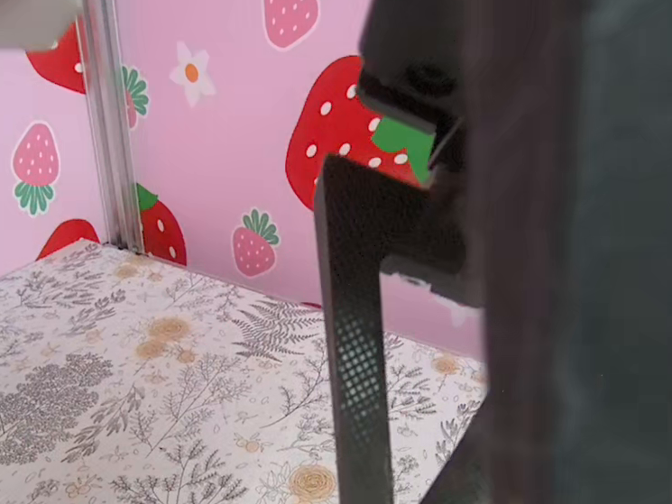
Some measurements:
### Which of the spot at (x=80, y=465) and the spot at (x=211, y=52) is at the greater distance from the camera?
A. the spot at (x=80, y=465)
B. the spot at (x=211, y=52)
B

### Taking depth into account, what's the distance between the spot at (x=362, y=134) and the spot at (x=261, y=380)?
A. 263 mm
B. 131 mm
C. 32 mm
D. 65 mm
A

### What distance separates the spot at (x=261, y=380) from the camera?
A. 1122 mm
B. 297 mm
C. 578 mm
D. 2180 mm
C

